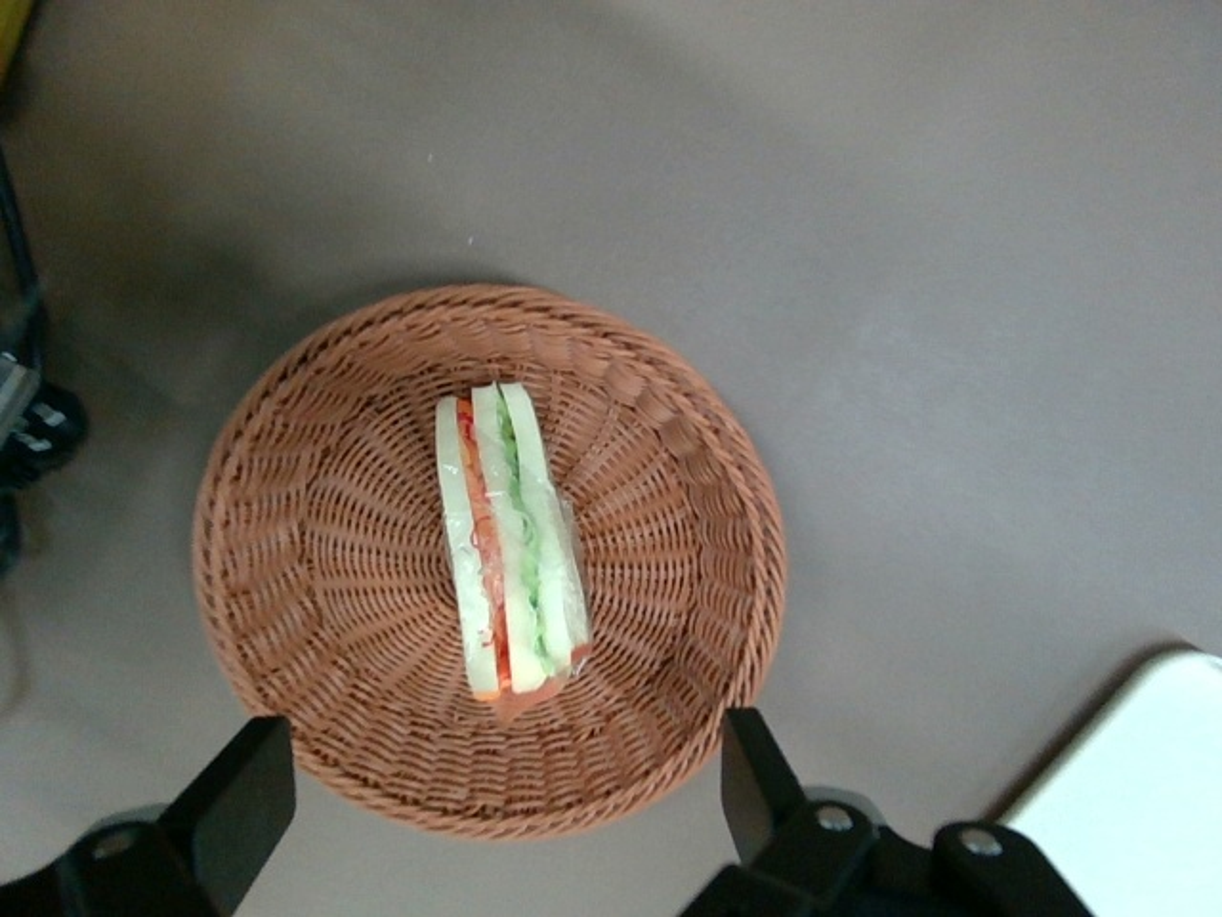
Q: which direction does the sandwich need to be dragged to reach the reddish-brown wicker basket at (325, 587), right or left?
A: Left.
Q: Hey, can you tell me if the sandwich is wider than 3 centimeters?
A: Yes.
